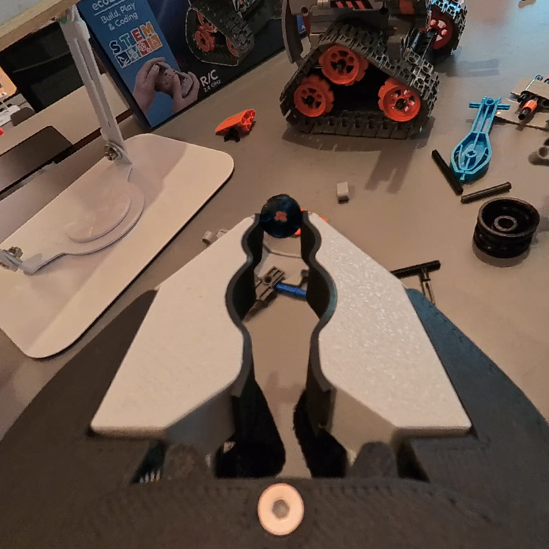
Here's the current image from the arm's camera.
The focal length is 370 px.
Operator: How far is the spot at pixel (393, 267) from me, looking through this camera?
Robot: about 227 millimetres
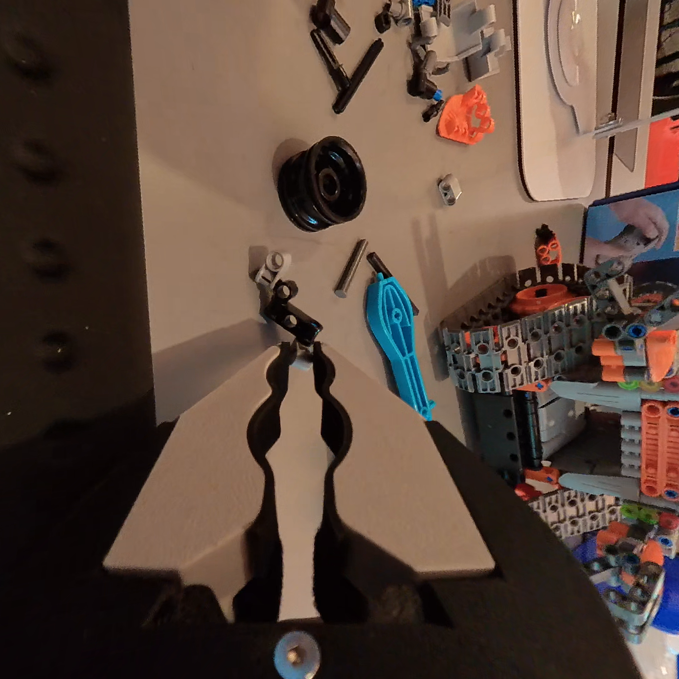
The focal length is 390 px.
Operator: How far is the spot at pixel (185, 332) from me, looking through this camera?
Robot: about 134 millimetres
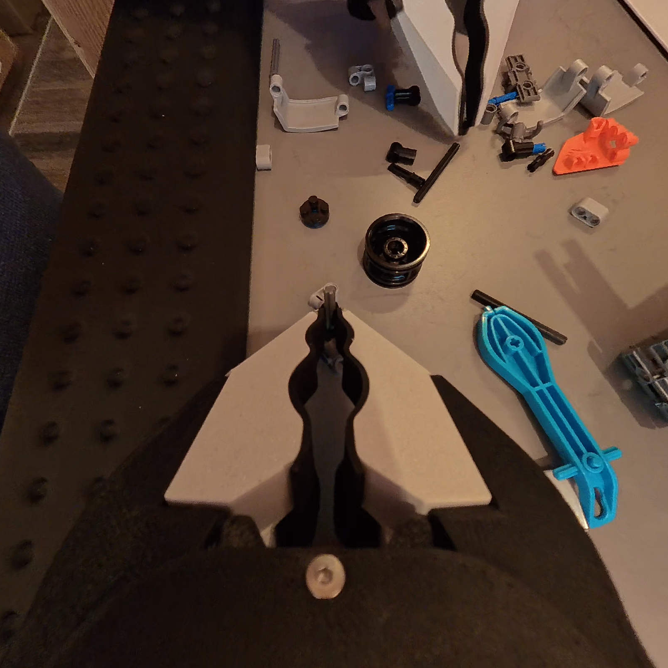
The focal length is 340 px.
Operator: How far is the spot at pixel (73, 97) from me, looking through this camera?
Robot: about 1790 millimetres
